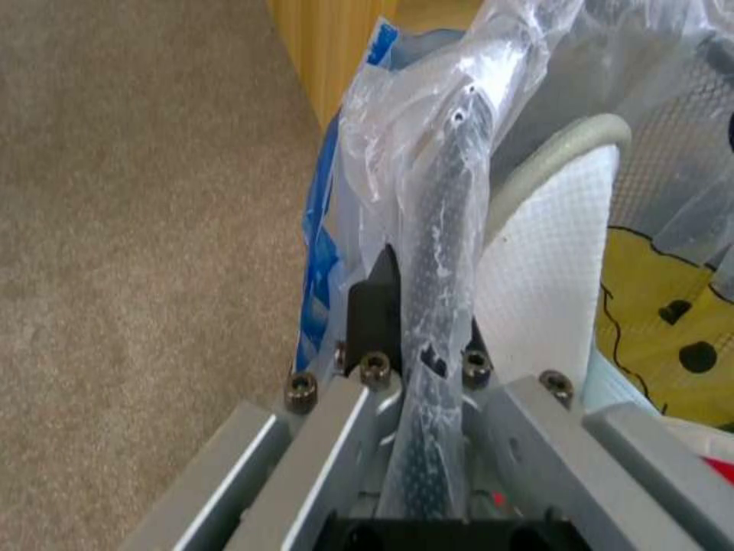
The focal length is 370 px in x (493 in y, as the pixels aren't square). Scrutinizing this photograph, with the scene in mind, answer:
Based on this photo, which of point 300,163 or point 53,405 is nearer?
point 53,405

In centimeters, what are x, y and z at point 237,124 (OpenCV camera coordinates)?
(-18.5, -16.7, 54.0)

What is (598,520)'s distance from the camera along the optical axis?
0.064 metres

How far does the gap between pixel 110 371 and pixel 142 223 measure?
0.142 metres

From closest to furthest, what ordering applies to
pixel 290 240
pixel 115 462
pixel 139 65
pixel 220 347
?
pixel 115 462
pixel 220 347
pixel 290 240
pixel 139 65

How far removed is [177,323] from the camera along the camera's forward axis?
16.19 inches

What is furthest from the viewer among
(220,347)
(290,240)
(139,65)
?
(139,65)

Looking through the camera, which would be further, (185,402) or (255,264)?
(255,264)

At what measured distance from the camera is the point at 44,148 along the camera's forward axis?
474 mm

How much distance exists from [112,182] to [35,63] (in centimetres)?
21.1

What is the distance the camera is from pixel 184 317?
0.415m

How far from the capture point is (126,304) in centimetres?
41.0

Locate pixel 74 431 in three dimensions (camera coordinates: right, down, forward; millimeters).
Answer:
(-279, 111, 354)

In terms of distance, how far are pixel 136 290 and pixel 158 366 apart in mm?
78

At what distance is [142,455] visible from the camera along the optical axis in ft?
1.164

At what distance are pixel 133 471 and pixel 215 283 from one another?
0.540ft

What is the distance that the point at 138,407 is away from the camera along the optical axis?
14.61 inches

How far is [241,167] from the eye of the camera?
50.9 cm

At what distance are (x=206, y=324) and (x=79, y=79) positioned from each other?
359mm

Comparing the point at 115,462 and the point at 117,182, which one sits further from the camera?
the point at 117,182

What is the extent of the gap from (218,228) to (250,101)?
0.182 meters

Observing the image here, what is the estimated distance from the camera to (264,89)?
579 mm

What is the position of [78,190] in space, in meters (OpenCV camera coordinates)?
(-0.355, -0.081, 0.457)
